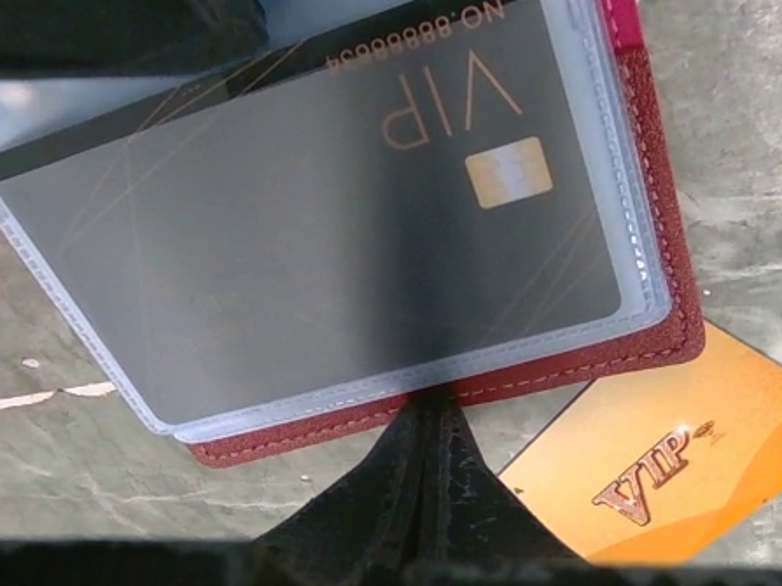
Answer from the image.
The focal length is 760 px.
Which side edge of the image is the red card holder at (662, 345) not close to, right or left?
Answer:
left
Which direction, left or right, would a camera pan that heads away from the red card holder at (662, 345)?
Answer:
left
